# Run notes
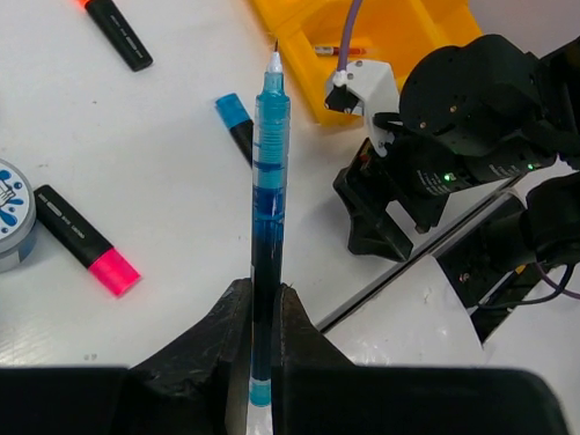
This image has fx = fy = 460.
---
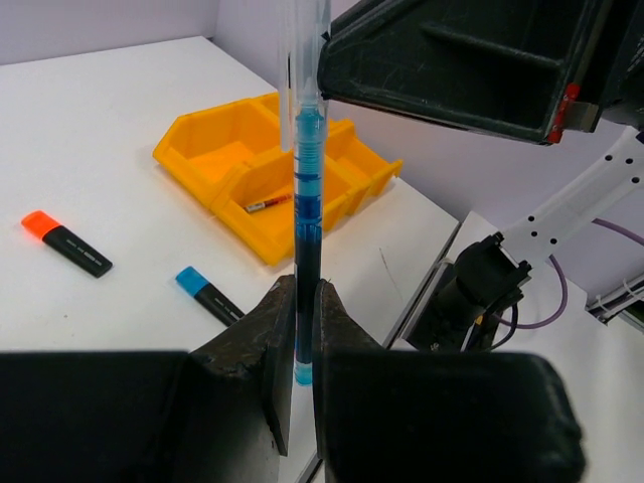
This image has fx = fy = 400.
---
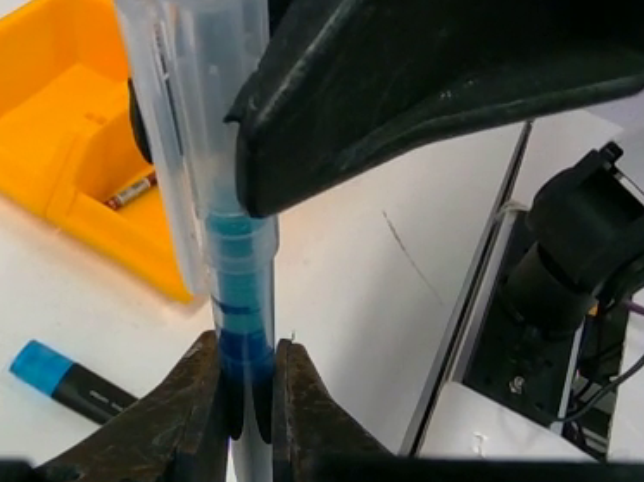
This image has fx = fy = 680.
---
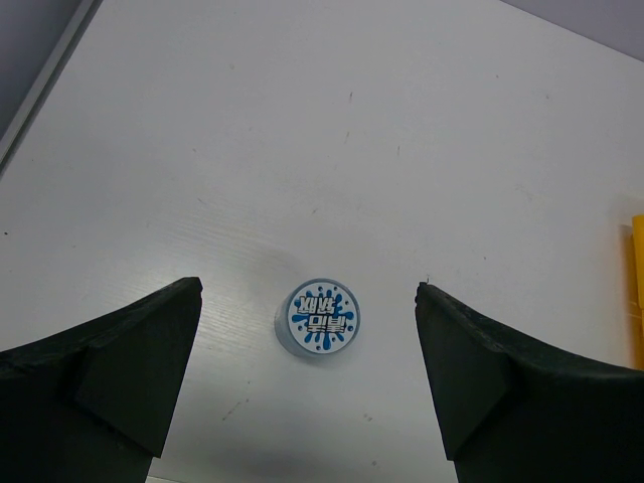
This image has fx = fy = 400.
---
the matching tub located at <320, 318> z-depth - 32 centimetres
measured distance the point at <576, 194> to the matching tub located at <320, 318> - 41 centimetres
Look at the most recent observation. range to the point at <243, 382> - 36 centimetres
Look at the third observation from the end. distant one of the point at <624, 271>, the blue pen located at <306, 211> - the point at <624, 271>
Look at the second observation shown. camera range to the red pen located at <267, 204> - 59 centimetres
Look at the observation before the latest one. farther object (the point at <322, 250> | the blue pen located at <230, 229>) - the point at <322, 250>
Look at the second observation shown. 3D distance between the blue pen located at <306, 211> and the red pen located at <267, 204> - 47 centimetres
